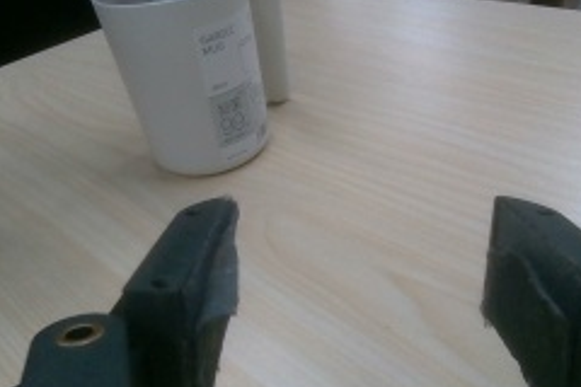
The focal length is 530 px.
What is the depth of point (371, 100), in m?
0.34
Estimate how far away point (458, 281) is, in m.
0.21
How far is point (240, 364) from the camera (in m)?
0.19
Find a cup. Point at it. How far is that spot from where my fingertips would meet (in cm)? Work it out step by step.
Where the fingertips would meet: pixel (355, 231), depth ≈ 11.2 cm
Cup: pixel (194, 68), depth ≈ 24.8 cm
Forward = object depth − fingertip depth = 24.8 − 11.2 = 13.6 cm
Right of the fingertips ≈ -6.5 cm
Down from the fingertips ≈ -6.9 cm
Distance = √(forward² + right² + down²) = √(13.6² + (-6.5)² + (-6.9)²) = 16.6 cm
